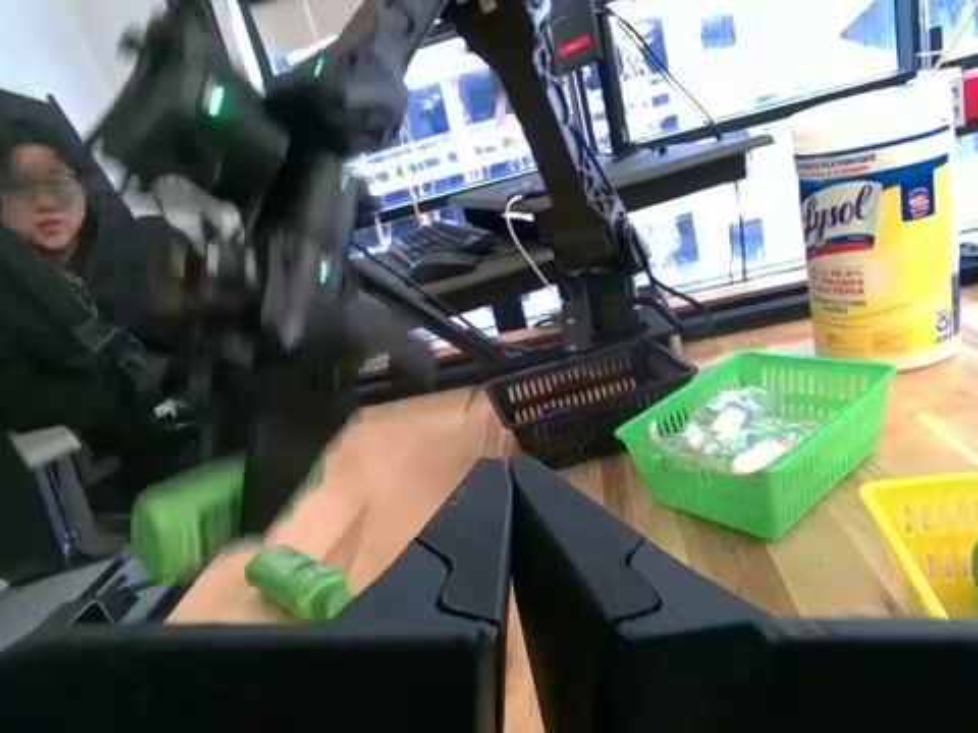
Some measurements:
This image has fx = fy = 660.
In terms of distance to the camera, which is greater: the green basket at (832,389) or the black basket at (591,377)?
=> the black basket
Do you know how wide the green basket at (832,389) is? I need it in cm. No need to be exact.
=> 17 centimeters
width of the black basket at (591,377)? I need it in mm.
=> 149 millimeters
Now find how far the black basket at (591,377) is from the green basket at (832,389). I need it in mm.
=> 215 millimeters
